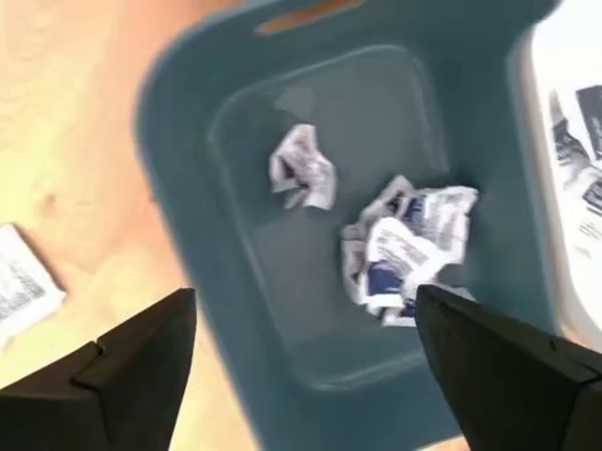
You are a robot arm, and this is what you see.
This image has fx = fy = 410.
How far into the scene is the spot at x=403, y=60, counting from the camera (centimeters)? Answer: 20.3 cm
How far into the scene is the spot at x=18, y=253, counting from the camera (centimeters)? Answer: 19.5 cm
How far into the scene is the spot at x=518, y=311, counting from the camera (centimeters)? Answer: 20.3 cm
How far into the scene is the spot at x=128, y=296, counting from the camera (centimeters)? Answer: 20.9 cm
